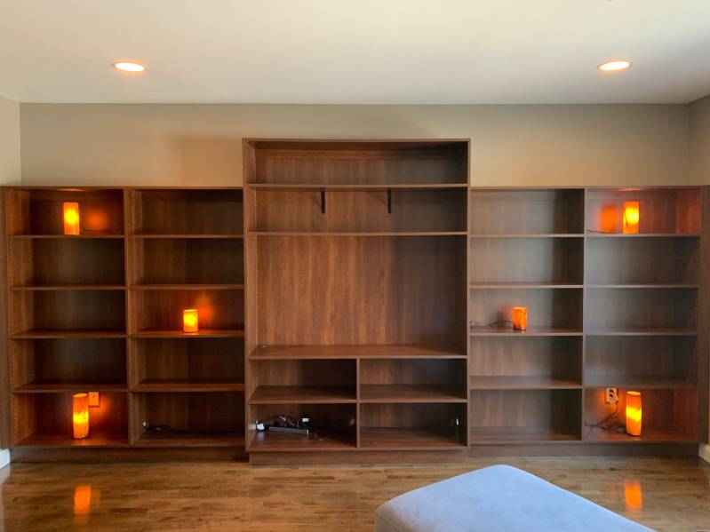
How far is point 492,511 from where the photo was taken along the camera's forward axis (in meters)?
1.89

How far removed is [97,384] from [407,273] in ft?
7.64

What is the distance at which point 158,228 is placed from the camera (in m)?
3.53

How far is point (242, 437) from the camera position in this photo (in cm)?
345

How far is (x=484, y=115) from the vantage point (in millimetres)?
3575

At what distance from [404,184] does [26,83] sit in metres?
2.51

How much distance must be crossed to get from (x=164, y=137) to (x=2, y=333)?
1.71m

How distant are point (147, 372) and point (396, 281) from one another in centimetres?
193

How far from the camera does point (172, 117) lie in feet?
11.6

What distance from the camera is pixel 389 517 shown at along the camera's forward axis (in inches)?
77.7

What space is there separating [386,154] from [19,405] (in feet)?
10.1

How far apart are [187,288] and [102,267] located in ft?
2.53

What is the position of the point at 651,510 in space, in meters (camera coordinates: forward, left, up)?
(2.73, -1.65, -1.36)

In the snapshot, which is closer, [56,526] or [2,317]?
[56,526]

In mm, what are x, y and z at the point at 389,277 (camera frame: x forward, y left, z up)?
(3609, -254, -85)

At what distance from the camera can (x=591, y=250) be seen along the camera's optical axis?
356cm

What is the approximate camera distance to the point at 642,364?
359 centimetres

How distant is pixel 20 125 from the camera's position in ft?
11.5

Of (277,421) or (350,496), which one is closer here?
(350,496)

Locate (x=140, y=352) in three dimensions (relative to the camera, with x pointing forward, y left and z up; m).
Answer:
(3.49, 1.52, -0.61)
